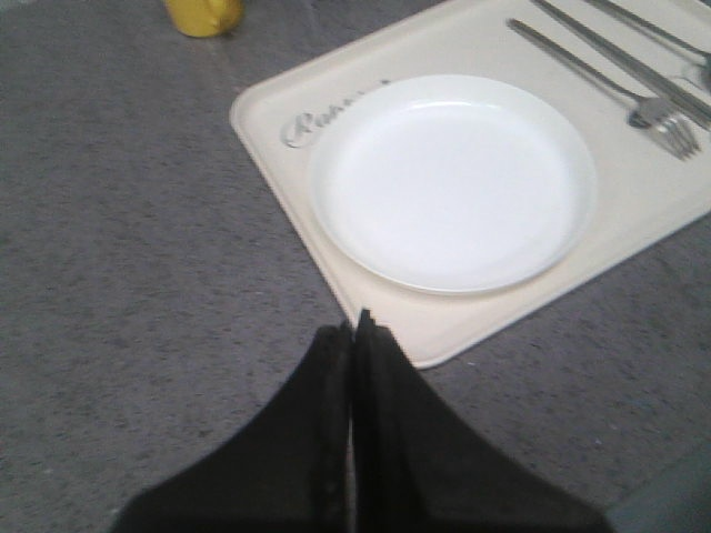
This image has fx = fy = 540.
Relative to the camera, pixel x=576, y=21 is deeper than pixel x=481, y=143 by 6.5 centimetres.
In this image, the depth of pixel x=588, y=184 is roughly 34.9 centimetres.
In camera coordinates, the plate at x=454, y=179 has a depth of 37.9 centimetres.
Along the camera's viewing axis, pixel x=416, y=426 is 7.8 centimetres out.
